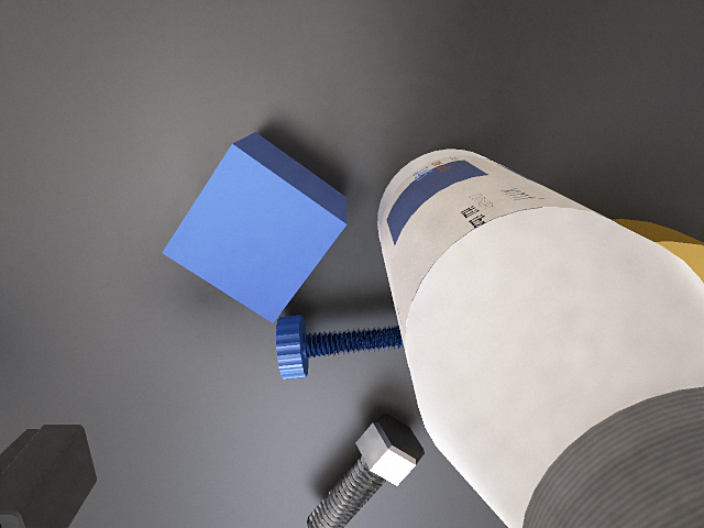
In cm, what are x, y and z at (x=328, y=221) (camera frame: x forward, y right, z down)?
(12.3, -0.6, -1.0)

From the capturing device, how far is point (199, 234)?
0.123m

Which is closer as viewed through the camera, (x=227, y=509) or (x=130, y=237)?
(x=130, y=237)

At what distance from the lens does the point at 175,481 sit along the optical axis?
0.187 metres

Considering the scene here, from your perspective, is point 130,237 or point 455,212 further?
point 130,237

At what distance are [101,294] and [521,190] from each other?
0.133m

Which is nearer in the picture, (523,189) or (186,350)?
(523,189)

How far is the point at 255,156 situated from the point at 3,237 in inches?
3.61

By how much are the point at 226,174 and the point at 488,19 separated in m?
0.082

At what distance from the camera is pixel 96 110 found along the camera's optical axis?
0.474 ft

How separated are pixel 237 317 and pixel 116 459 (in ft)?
0.238

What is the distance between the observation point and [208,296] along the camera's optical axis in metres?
0.163

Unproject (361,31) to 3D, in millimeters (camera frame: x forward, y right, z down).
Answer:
(139, 3, -63)

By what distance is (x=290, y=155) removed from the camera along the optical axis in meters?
0.149

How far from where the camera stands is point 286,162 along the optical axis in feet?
0.456

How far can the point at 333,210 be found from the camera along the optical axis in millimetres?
127

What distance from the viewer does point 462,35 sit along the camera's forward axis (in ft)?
0.457
